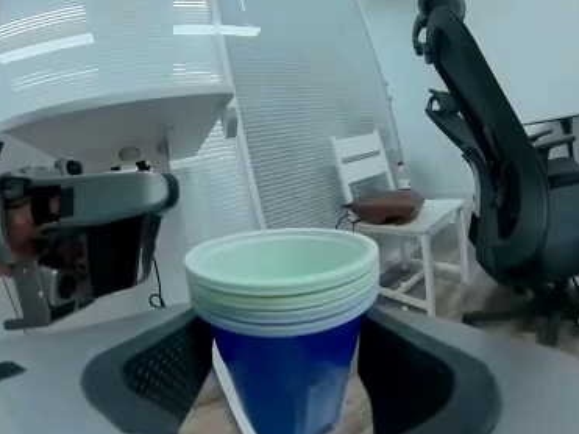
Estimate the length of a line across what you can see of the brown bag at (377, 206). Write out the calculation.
Actual size: about 29.5 cm
Edges: (348, 206), (420, 206)
Size in pixels = 420 - 348 = 72 px
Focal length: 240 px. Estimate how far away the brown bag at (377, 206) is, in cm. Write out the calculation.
Distance from the camera = focal length * actual size / size in pixels = 240 * 29.5 / 72 = 98.3 cm
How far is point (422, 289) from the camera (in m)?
1.055
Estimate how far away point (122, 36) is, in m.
0.782
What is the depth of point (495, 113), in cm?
38.8
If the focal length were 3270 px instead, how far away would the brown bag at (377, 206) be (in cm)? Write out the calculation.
Distance from the camera = focal length * actual size / size in pixels = 3270 * 29.5 / 72 = 1339.8 cm
